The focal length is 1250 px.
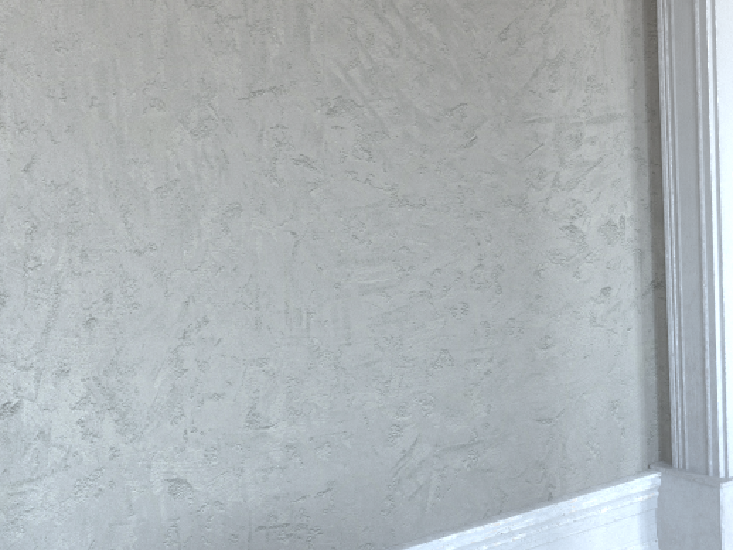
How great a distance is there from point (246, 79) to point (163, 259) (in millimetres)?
533

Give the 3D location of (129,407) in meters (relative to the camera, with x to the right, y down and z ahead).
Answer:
(-0.61, 0.34, 3.22)

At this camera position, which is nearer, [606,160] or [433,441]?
[433,441]

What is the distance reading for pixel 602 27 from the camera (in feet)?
13.3

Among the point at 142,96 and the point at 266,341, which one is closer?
the point at 142,96

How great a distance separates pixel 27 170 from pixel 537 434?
6.10 feet

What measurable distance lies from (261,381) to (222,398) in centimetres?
12

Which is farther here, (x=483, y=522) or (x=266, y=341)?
(x=483, y=522)

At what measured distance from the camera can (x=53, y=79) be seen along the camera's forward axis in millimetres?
3039

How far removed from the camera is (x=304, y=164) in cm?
346

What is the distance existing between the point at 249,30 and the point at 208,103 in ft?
0.76

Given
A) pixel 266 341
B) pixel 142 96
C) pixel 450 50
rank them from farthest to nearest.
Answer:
pixel 450 50
pixel 266 341
pixel 142 96

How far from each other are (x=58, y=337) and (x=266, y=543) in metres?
0.86

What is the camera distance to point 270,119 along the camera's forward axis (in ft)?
11.1

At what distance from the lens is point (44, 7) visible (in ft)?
9.89

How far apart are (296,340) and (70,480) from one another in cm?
74

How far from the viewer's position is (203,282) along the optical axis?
10.9ft

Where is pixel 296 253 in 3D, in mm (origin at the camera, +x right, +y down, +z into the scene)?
(-195, -59, 3467)

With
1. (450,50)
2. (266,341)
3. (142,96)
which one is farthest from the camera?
(450,50)

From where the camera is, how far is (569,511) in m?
4.07

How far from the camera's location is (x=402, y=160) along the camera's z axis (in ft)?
12.0

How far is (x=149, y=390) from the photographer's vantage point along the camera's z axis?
3.24 metres

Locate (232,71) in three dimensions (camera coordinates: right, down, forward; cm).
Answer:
(-36, -54, 331)
